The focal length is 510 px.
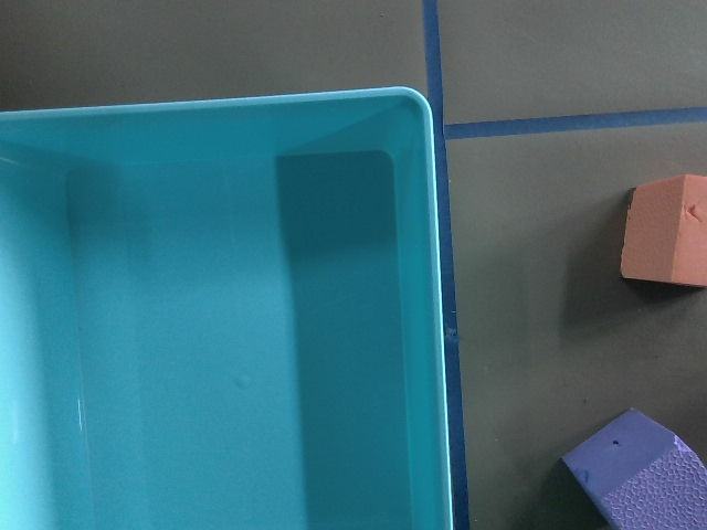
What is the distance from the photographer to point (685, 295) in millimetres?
348

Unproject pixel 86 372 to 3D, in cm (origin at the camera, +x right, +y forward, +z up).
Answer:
(-18.1, 34.8, -7.1)

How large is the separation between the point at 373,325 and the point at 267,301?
73 mm

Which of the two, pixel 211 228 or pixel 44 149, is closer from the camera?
pixel 44 149

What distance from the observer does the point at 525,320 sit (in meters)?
0.349

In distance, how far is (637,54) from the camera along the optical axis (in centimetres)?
34.0

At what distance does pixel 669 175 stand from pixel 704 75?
0.229ft

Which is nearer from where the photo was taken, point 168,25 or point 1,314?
point 1,314

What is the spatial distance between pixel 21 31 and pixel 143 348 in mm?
226

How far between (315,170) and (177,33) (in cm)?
12.8

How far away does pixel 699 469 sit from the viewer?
0.966ft

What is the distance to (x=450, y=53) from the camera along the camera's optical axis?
340 mm

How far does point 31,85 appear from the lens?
34.0 centimetres

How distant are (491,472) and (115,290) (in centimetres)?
28.4

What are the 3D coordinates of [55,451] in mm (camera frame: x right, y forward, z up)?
(-194, 332, -119)

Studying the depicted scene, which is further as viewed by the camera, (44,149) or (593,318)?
(593,318)

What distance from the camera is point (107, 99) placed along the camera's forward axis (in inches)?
13.41

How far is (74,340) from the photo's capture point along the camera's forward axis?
1.132 ft

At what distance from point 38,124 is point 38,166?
8.2 centimetres

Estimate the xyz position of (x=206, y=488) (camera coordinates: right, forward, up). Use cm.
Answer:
(-10.1, 35.2, -15.1)

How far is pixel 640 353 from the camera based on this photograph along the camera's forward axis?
350 millimetres
